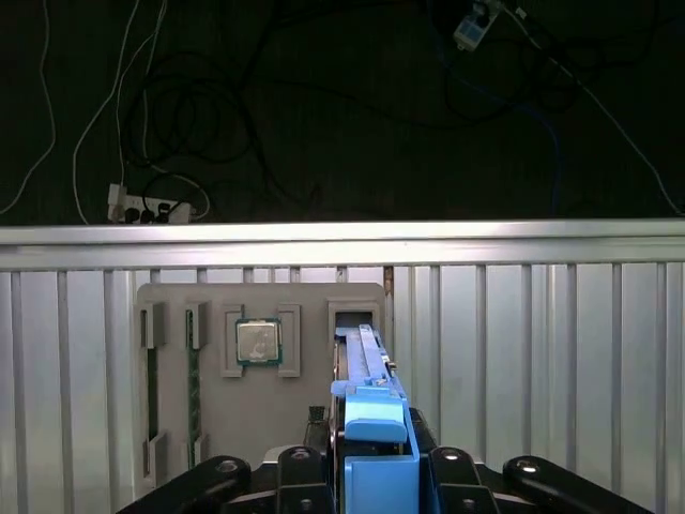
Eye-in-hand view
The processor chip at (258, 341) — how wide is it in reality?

approximately 37 mm

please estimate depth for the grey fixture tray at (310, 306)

approximately 355 mm

